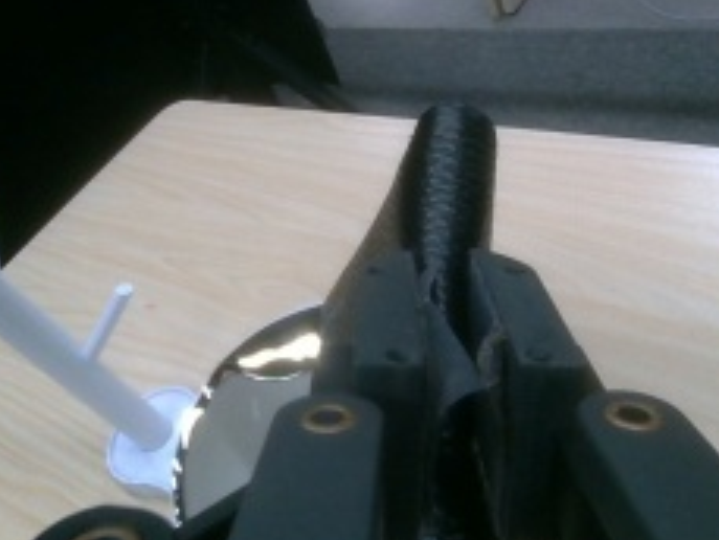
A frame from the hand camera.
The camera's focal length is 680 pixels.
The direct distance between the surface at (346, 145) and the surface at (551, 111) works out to 128.8cm.
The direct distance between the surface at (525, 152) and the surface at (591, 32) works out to 127.7cm.
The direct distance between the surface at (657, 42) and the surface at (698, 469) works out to 162.0cm.
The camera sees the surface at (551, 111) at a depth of 166.2cm.
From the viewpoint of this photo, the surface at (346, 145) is 50.5cm away.
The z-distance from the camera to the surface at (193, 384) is 40.6cm.
